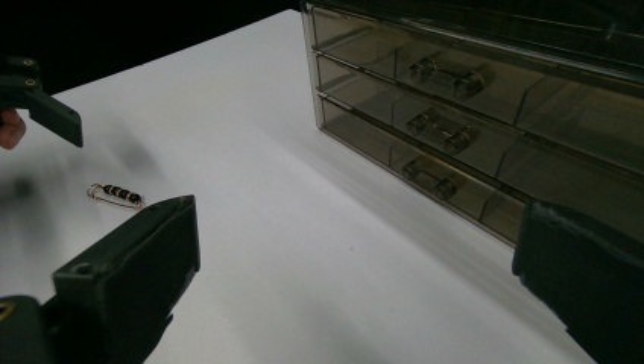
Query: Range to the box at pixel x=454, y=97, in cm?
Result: 15.7 centimetres.
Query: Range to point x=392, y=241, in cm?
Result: 19.9 centimetres.
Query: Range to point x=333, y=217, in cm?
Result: 21.8 centimetres.
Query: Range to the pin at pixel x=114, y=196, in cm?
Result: 25.5 centimetres.
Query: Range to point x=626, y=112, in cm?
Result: 11.8 centimetres.
